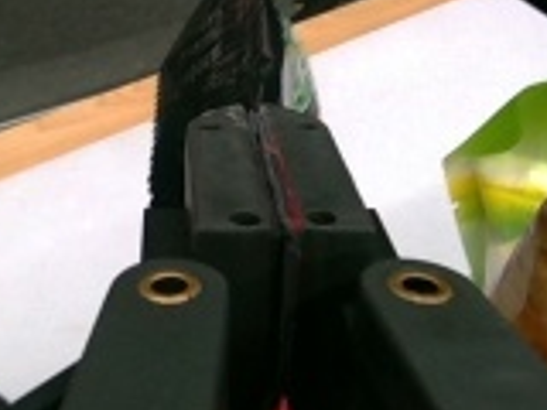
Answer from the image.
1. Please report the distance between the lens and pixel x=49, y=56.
147.6 centimeters.
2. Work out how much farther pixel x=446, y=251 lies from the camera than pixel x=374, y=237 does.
35.1 centimeters.
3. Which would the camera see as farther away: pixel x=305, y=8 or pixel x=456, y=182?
Pixel x=305, y=8.
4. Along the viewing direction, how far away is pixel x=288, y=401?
8.9 centimeters.
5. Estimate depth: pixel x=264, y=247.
8.0 centimeters.
